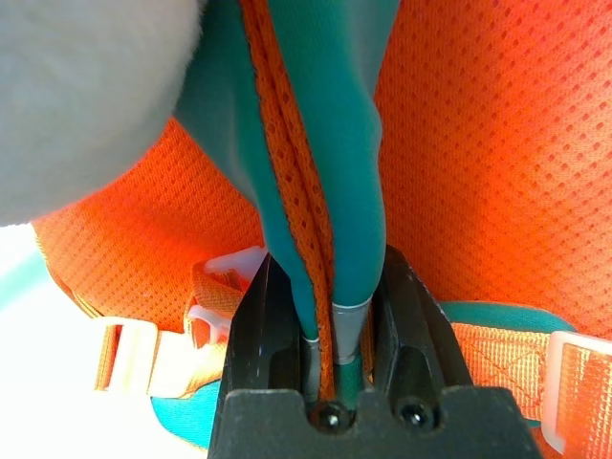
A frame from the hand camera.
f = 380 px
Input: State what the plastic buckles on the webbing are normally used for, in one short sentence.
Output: They are normally used to fasten or adjust straps.
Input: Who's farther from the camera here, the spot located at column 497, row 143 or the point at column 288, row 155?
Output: spot located at column 497, row 143
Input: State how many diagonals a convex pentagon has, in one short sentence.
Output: A convex pentagon has five diagonals.
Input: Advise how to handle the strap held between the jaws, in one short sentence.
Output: Keep a firm grip on it and lift slowly so the soft fabric doesn't slip or snag.
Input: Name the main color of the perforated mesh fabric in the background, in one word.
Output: Orange
